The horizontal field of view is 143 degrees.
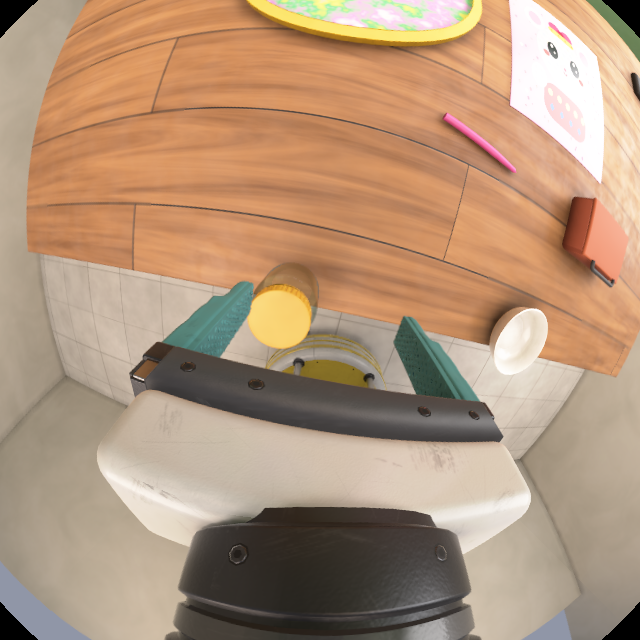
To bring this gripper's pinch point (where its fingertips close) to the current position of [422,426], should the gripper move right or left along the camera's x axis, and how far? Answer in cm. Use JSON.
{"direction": "right", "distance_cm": 2.4}

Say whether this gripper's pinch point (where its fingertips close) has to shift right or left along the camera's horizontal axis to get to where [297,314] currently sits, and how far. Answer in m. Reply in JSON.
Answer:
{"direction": "left", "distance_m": 0.026}

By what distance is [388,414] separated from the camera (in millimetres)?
67

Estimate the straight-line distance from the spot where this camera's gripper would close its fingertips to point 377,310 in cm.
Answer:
17.3

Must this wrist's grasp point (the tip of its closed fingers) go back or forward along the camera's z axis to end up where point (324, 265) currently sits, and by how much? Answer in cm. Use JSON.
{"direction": "forward", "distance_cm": 13.3}

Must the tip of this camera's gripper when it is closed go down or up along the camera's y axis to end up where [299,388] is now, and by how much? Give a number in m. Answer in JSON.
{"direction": "down", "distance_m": 0.024}

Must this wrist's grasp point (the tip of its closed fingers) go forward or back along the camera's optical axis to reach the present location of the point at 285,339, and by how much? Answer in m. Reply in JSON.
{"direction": "forward", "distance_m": 0.062}

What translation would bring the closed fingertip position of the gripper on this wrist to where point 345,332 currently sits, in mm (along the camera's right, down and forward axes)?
(113, 62, 1000)

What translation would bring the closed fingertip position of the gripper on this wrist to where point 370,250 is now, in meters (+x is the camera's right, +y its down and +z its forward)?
(0.058, -0.082, 0.123)

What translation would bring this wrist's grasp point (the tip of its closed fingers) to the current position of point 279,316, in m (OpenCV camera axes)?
(-0.043, 0.001, 0.052)

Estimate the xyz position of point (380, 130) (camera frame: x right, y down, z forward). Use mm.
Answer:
(73, -228, 245)

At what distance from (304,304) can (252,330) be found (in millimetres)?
58

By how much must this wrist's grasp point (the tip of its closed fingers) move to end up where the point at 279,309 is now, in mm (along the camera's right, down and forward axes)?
(-42, -5, 49)

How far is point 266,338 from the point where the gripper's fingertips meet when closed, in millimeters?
88

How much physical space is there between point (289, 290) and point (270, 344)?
0.06m

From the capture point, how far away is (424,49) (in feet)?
0.60

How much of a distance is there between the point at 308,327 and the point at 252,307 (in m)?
0.06

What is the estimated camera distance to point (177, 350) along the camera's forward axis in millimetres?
71

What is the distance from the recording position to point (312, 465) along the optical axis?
4.7 centimetres

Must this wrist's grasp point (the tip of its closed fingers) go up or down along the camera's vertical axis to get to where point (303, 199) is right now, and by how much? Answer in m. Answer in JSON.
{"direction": "up", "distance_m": 0.140}
